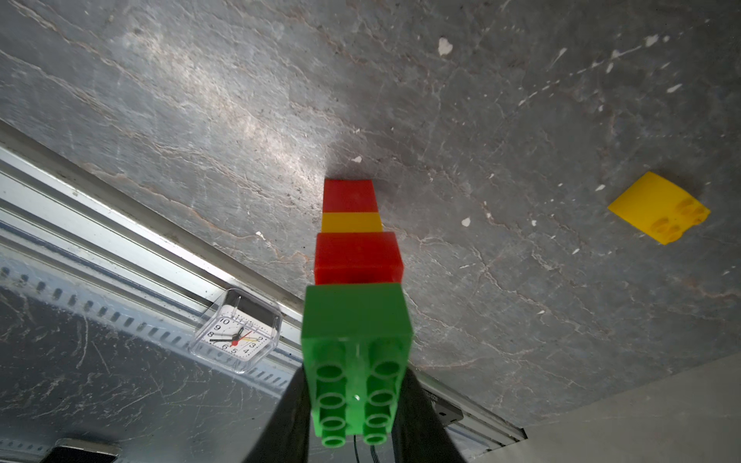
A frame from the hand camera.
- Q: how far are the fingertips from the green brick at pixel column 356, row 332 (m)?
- Approximately 0.034 m.
